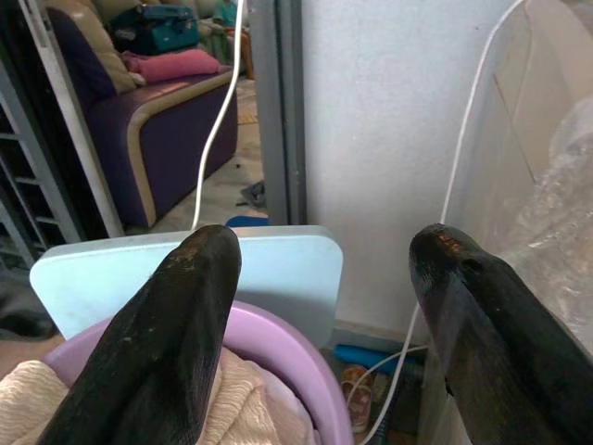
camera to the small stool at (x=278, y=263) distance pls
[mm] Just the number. 442
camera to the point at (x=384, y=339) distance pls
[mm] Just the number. 1031
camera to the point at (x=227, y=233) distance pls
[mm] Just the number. 99
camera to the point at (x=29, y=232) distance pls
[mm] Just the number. 1192
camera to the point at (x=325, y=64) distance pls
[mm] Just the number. 704
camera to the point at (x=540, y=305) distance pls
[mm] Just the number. 66
